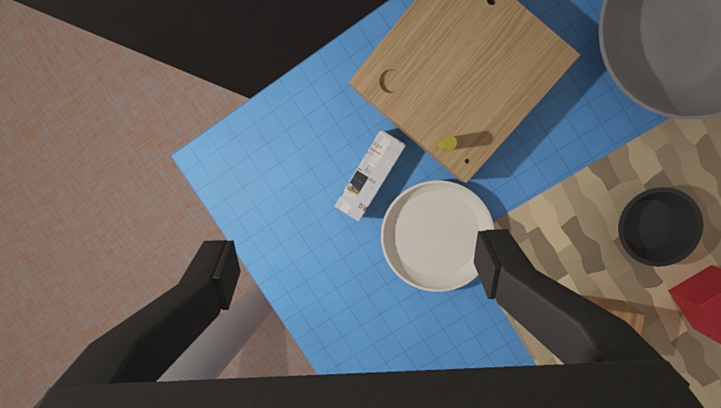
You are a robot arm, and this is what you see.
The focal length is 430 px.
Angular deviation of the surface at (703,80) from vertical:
55°
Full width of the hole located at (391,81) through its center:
2.2 centimeters
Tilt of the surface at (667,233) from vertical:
89°
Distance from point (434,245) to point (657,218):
22.3 centimeters
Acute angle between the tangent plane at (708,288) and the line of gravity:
0°
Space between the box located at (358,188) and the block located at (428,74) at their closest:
0.9 centimeters
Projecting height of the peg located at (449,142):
3.5 centimeters
